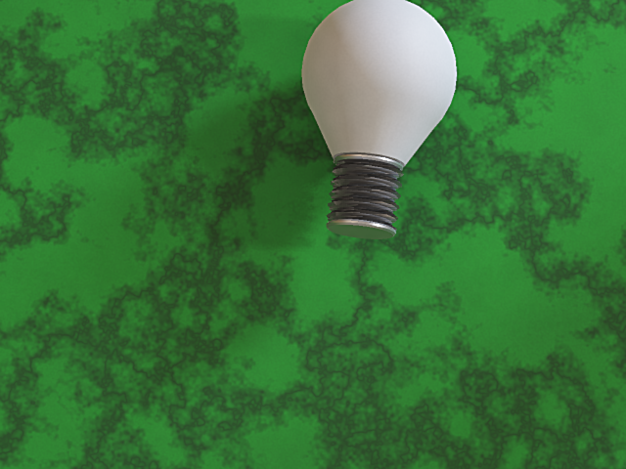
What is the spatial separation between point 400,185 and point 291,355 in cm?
7.5

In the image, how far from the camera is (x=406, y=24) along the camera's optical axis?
2.051 ft

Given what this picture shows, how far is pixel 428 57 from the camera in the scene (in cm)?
62.5

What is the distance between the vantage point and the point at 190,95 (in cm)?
67.4

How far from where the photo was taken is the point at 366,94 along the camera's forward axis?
2.038 feet

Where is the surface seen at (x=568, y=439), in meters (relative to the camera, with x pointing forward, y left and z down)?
(0.650, -0.093, 0.075)

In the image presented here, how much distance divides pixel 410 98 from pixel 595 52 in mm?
94

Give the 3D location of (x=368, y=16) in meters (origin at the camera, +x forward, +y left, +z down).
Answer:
(0.626, -0.019, -0.077)

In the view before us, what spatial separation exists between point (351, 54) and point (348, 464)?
14.9 cm

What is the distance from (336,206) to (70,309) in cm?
10.8

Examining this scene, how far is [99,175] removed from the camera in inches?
26.32

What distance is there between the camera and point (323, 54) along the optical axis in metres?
0.63

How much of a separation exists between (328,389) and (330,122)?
0.324 feet

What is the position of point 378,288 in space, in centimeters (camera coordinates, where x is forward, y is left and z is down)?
(66.1, -2.4, 2.0)

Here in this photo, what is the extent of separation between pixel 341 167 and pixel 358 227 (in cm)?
2.3

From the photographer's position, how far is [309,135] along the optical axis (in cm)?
67.1

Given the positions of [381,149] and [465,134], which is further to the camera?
[465,134]

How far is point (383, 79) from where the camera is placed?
0.62m

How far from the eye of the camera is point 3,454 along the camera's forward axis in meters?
0.65
